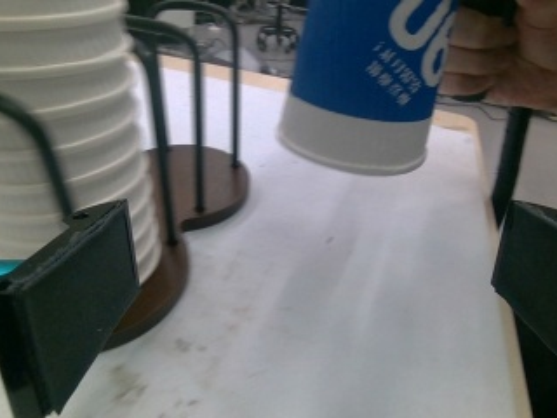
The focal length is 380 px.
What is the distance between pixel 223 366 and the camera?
186mm

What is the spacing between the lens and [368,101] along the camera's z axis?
15.3cm

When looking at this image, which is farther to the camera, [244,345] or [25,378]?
[244,345]

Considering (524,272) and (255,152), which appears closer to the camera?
(524,272)

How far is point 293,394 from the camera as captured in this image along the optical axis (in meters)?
0.18

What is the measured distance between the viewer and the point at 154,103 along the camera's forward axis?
0.604 feet

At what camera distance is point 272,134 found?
39.9cm

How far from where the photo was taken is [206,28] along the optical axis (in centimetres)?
314.2

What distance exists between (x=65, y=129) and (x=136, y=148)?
0.04 meters

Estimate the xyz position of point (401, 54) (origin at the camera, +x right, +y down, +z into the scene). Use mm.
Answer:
(47, -59, 144)

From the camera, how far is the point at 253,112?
44.3 centimetres

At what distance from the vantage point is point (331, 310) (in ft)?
0.72

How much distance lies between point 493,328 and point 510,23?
17.3 centimetres

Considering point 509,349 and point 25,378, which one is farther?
point 509,349

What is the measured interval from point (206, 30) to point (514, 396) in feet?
11.09

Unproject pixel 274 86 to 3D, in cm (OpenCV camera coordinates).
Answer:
(-0.6, -17.7, 54.4)

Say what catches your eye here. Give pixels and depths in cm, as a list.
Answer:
- cup (364, 79): 14.9 cm

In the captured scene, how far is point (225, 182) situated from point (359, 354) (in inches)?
6.43
